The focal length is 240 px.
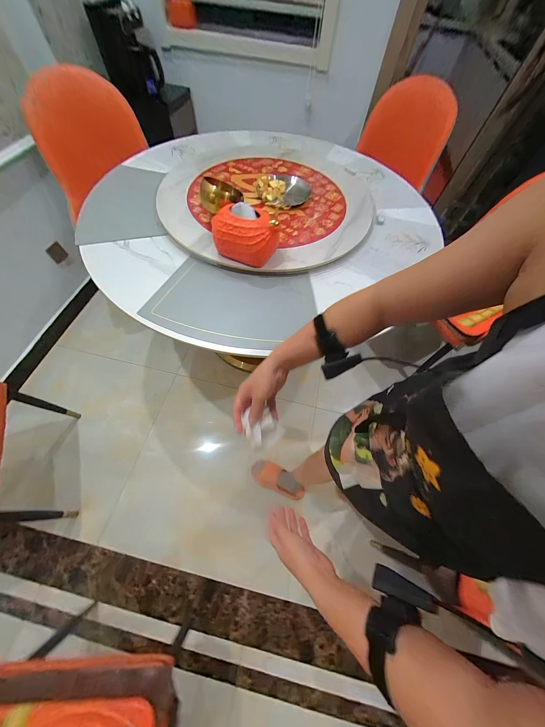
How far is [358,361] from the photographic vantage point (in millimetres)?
406

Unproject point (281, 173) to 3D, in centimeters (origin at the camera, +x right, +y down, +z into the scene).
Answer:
(3.9, -79.5, 98.9)

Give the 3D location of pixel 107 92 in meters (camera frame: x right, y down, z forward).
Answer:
(-0.768, -1.261, 1.100)

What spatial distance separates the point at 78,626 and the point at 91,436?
68.8 cm

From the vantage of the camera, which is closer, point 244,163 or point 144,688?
point 144,688

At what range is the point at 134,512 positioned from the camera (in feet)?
3.33

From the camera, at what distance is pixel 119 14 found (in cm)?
145.2

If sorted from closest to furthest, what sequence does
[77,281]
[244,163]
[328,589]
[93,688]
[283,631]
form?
[328,589]
[93,688]
[283,631]
[244,163]
[77,281]

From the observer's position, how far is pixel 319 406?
4.354 ft

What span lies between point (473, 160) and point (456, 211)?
0.33 m

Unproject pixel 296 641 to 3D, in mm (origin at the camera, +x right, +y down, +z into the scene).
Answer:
(89, 1035, 880)

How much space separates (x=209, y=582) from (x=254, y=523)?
26.0 cm

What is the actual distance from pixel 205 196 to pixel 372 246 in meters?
0.58

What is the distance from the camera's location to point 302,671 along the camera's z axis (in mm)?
853

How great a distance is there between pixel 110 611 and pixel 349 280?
4.838 ft

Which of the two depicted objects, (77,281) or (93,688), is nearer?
(93,688)

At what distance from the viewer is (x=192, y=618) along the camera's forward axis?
87.8 centimetres

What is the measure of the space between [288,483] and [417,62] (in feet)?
9.23

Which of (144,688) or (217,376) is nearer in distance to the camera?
(144,688)

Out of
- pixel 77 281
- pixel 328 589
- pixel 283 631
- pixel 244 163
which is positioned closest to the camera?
pixel 328 589

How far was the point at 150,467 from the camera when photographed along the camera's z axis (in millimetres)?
1101

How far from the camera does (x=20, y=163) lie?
116.4 cm

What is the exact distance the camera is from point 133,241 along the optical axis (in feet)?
2.53
